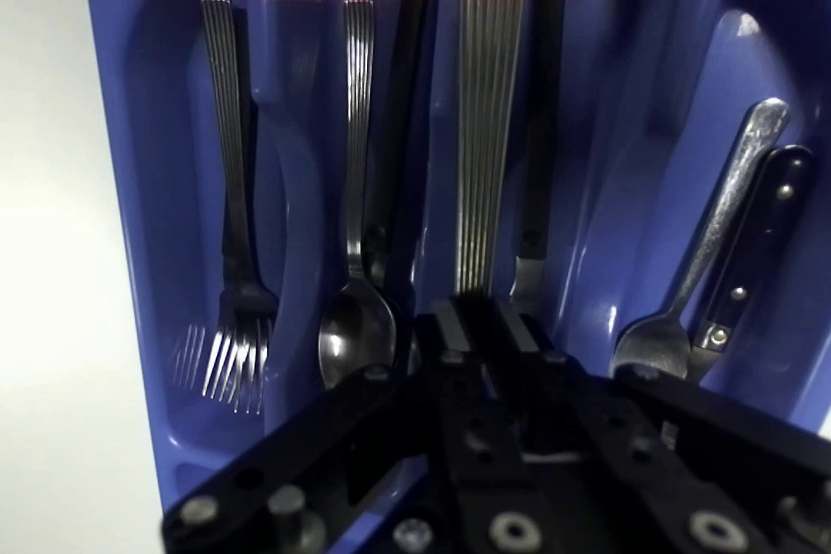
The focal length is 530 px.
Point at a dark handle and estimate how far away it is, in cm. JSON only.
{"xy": [785, 178], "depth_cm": 19.6}
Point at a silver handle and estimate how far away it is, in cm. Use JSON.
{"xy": [765, 121], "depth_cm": 19.6}
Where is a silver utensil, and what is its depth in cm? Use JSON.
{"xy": [652, 345], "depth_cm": 23.2}
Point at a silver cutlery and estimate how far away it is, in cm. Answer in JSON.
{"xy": [477, 64], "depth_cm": 14.3}
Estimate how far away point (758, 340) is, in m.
0.214
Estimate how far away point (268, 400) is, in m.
0.256
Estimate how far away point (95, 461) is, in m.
0.389
